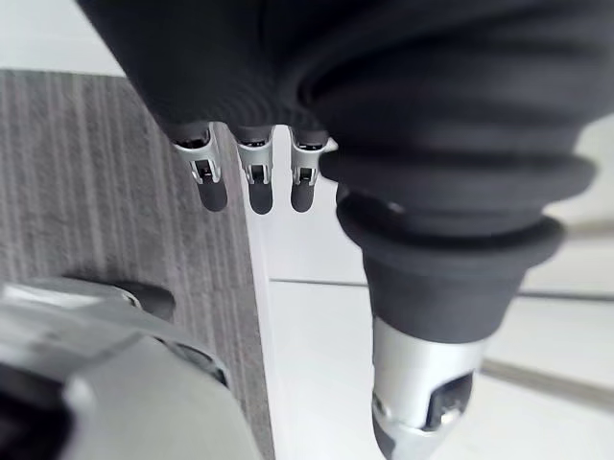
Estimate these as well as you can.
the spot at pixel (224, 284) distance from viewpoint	23.4 inches
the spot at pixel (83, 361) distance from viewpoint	4.3 inches
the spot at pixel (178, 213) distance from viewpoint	22.1 inches
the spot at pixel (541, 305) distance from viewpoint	4.4 inches
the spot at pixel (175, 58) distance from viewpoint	2.6 inches
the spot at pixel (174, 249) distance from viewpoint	21.9 inches
